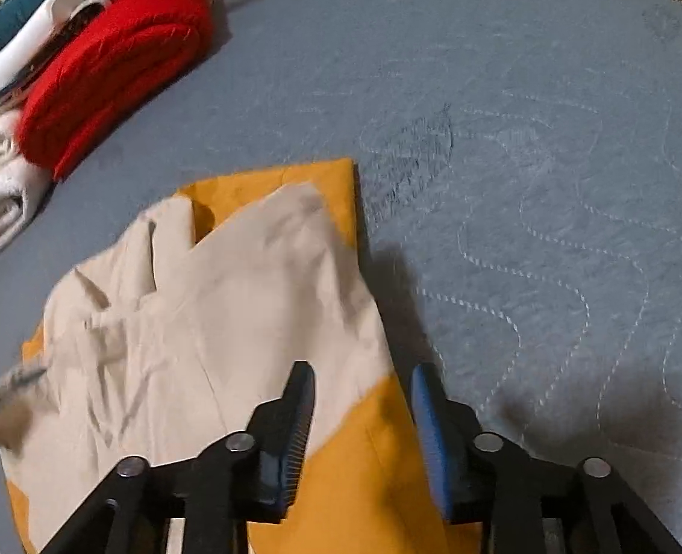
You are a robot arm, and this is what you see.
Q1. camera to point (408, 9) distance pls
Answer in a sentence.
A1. Looking through the camera, point (408, 9) is about 45.4 cm away.

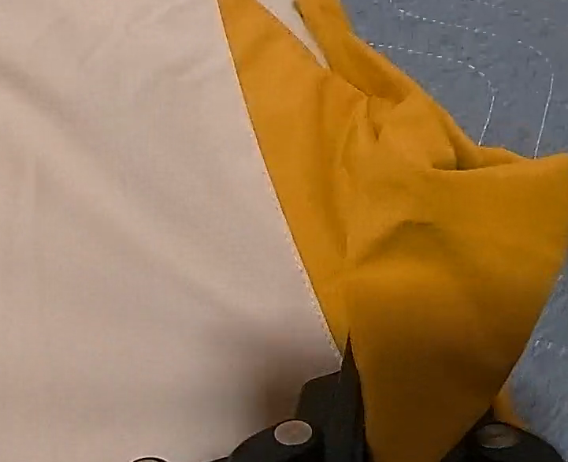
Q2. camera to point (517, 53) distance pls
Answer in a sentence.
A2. Looking through the camera, point (517, 53) is about 26.6 cm away.

